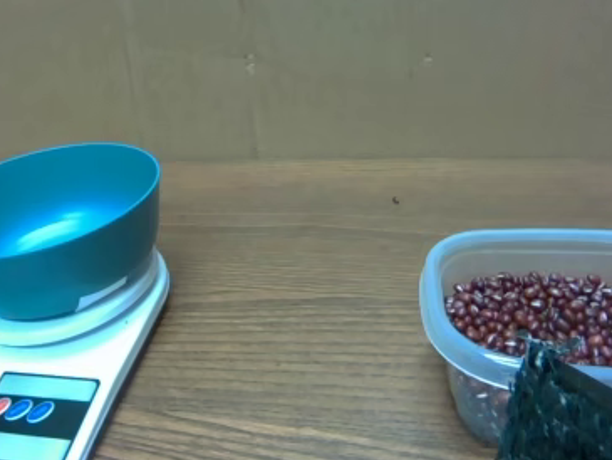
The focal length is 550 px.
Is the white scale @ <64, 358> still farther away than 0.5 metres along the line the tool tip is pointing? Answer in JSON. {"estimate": false}
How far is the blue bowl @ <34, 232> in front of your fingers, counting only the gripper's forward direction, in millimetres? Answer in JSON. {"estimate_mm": 311}
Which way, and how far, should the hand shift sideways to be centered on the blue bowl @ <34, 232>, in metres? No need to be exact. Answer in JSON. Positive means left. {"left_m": 0.18}
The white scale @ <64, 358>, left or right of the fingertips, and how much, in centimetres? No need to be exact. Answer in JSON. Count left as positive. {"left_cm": 12}
